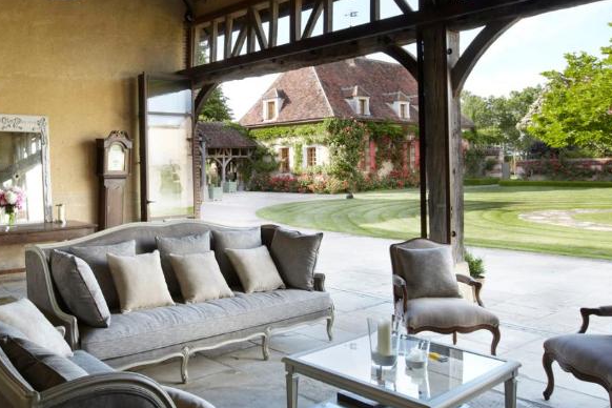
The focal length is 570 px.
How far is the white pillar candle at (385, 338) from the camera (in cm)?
316.6
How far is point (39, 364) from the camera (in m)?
1.777
